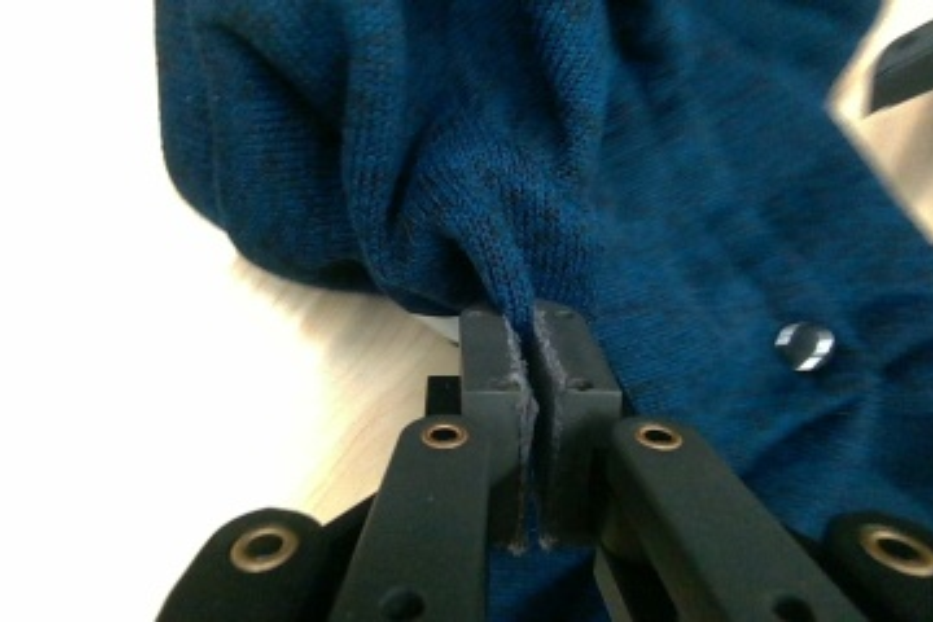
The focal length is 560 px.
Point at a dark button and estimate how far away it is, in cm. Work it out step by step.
Pixel: (804, 343)
Opposite edges: (788, 327), (823, 361)
Span in pixels = √((823 - 788)² + (361 - 327)²) = 49 px
True span ≈ 1.3 cm
Depth = focal length · true span / span in pixels = 560 · 1.3 / 49 = 14.9 cm
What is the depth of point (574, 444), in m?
0.078
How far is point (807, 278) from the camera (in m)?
0.174
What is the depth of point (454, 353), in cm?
16.1
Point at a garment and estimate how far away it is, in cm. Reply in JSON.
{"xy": [581, 154], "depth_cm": 9.4}
